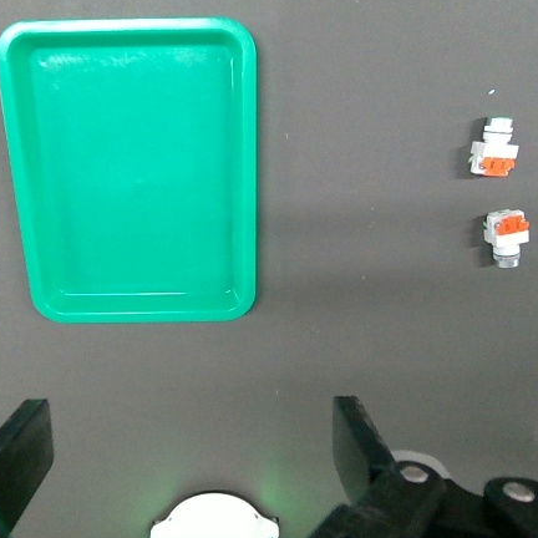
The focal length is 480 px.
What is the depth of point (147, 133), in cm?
53.6
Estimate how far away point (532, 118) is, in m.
0.533
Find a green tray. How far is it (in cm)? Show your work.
Pixel: (130, 113)
Endpoints: (125, 20), (130, 322)
Size in the image = sqrt((130 - 125)**2 + (322 - 20)**2) = 302 px
Actual size ~ 33.3 cm
Distance = focal length * actual size / size in the image = 480 * 33.3 / 302 = 52.9 cm
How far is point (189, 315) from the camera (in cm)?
57.8
